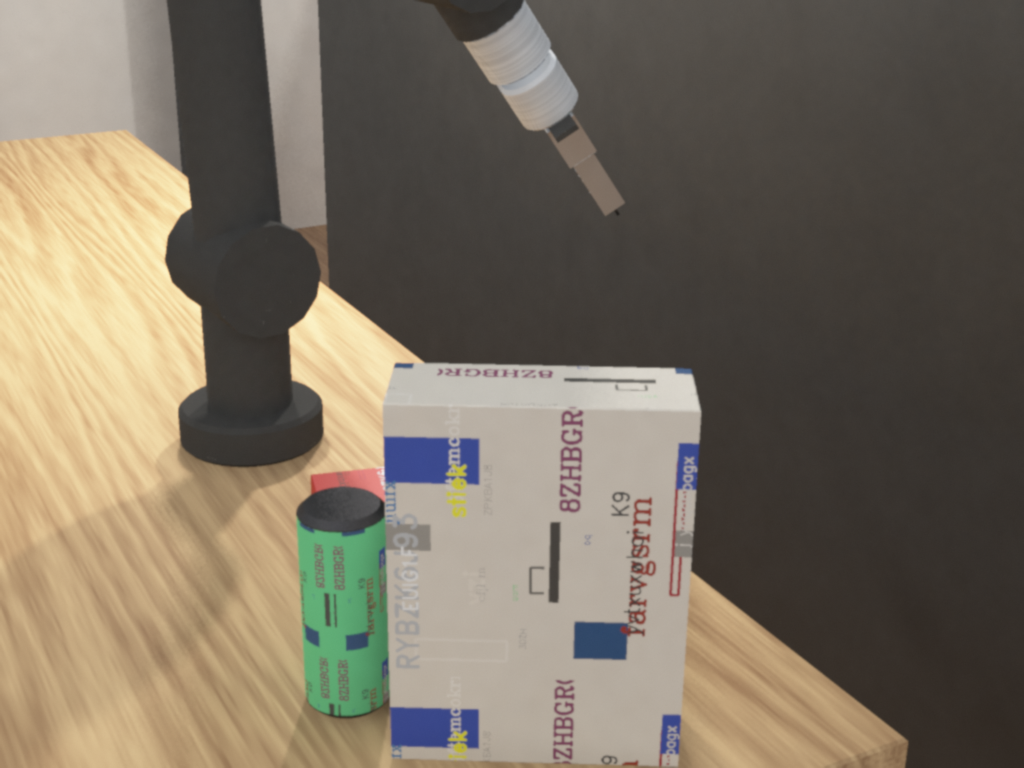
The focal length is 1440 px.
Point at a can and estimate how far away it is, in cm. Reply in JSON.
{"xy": [344, 601], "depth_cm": 83.6}
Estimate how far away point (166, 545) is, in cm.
106.9
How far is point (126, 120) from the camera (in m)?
3.927
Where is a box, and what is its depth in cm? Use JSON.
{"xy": [538, 561], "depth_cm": 78.2}
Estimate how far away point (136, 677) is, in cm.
91.0
